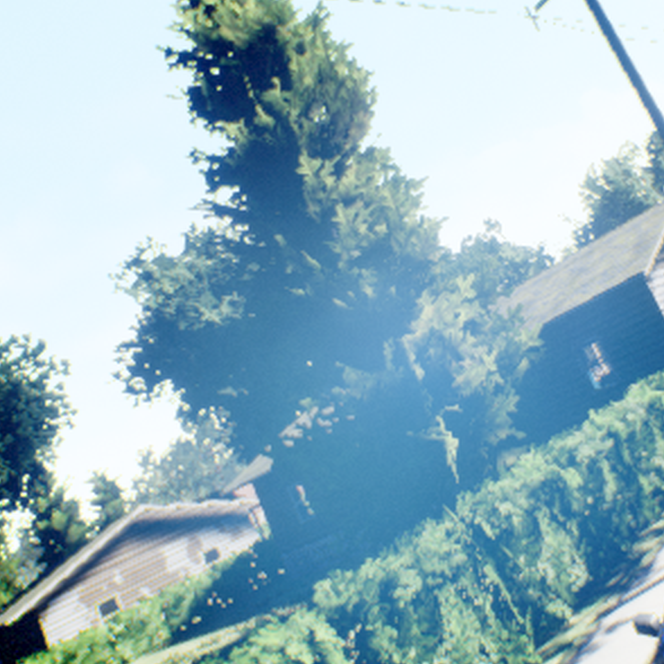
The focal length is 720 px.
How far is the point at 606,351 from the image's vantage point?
20.5 meters

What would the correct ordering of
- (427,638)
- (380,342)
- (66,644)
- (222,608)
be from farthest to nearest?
1. (222,608)
2. (66,644)
3. (380,342)
4. (427,638)

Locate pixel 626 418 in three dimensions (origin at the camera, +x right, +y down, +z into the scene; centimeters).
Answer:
(553, 162, 1297)

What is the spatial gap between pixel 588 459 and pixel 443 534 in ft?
12.4

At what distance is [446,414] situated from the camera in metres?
19.5

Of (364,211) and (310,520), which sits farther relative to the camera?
(310,520)

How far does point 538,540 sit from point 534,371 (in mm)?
12776

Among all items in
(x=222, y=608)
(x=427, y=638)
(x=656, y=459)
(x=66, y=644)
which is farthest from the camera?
(x=222, y=608)

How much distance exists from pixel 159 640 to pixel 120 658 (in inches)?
61.7

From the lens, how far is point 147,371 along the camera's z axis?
4668cm

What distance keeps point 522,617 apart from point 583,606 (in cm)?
125

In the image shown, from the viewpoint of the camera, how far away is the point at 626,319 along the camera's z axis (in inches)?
782

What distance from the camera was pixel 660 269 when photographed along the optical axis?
2034 centimetres

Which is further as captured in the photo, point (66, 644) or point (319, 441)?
point (66, 644)

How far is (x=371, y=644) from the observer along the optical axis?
7.74m

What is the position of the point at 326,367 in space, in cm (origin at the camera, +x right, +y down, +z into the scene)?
(-4, 93, 2114)

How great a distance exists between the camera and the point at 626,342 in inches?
787

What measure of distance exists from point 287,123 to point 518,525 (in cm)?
1495

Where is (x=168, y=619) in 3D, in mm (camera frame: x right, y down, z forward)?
(-6566, 11993, 33287)

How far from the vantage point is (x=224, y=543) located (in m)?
39.0

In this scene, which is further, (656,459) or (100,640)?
(100,640)

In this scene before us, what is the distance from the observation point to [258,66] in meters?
23.1

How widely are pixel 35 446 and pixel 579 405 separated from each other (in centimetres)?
3180
